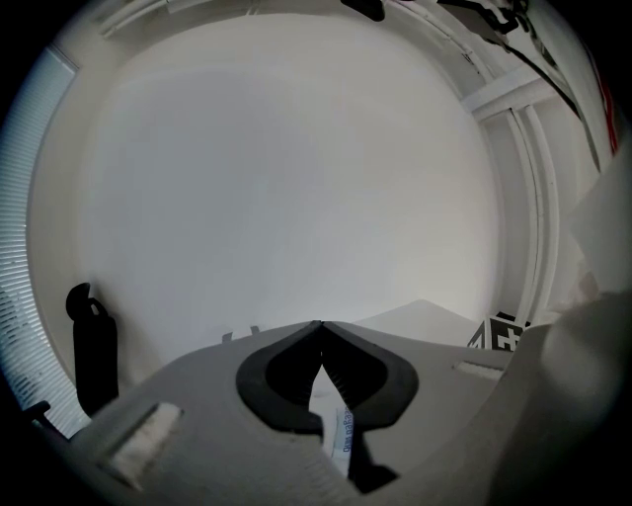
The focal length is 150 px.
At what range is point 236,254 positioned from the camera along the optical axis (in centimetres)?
39.6

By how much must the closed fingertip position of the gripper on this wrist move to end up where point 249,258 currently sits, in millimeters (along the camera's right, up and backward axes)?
(-202, 30, -295)

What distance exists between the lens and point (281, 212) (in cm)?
41.2

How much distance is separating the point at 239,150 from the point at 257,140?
0.062 metres

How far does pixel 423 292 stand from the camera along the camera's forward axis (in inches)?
21.70

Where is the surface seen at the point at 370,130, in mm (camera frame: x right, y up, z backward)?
(196, 436, -442)

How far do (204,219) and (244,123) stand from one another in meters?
0.331

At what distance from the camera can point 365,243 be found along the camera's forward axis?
0.473 m

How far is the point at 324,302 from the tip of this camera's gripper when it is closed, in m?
0.374

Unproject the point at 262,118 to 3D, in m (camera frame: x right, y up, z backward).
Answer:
(-0.177, 0.424, -0.369)

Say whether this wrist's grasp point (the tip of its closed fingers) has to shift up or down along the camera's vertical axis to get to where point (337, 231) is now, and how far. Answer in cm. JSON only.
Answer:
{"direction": "up", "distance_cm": 11.0}

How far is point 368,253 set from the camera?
18.82 inches

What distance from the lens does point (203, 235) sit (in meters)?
0.371

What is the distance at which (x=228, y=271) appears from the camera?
1.294 ft

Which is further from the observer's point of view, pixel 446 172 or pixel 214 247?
pixel 446 172

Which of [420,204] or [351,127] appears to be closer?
[351,127]

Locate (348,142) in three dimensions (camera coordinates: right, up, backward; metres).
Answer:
(0.103, 0.360, -0.431)

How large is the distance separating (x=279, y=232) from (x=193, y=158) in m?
0.373

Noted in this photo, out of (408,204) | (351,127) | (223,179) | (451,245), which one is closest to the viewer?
(223,179)

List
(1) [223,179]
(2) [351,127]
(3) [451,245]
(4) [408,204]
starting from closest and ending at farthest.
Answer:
(1) [223,179]
(2) [351,127]
(4) [408,204]
(3) [451,245]

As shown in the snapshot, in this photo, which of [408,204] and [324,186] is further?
[408,204]

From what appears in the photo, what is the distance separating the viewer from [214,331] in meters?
0.391

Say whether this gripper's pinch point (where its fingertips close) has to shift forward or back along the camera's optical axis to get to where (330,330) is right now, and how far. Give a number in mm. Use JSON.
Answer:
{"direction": "back", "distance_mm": 20}

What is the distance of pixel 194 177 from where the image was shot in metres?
0.347

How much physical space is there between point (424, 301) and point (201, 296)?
0.847 meters

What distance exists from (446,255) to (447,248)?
0.107 feet

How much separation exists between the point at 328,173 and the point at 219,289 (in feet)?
1.577
